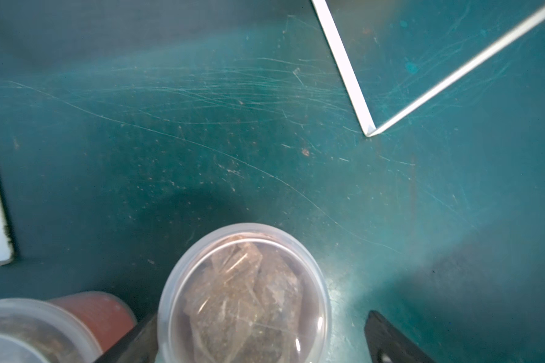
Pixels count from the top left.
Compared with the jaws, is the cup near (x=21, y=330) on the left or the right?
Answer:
left
